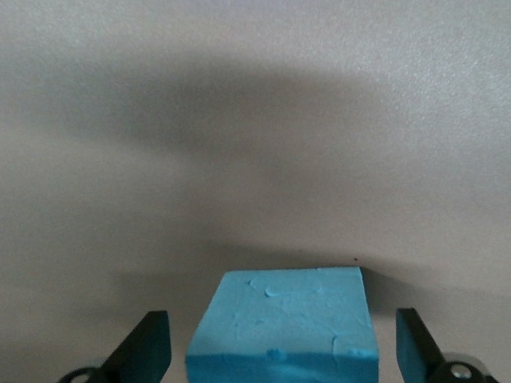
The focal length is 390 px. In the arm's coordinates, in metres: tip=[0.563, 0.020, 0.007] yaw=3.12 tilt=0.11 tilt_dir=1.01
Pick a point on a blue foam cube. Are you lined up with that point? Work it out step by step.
Blue foam cube: pixel (281, 352)
Spot straight below the gripper: (283, 314)
Gap right in the picture ≈ 0.005 m
Gap up in the picture ≈ 0.017 m, ignoring height (the point only appears below the landing spot because of the viewpoint)
Picture right, in the arm's axes = (cos(yaw), sin(yaw)) = (cos(3.12), sin(3.12)) = (-1.000, 0.022)
Picture up, in the arm's axes = (-sin(yaw), cos(yaw)) = (-0.022, -1.000)
Move = gap right · picture right + gap up · picture up = 0.005 · (-1.000, 0.022) + 0.017 · (-0.022, -1.000) = (-0.005, -0.017) m
Goal = tip + move = (0.563, 0.020) + (-0.005, -0.017) = (0.558, 0.003) m
Length of the move = √((-0.005)² + (-0.017)²) = 0.018 m
Lined up (within 0.02 m)? 0.018 < 0.02, so yes
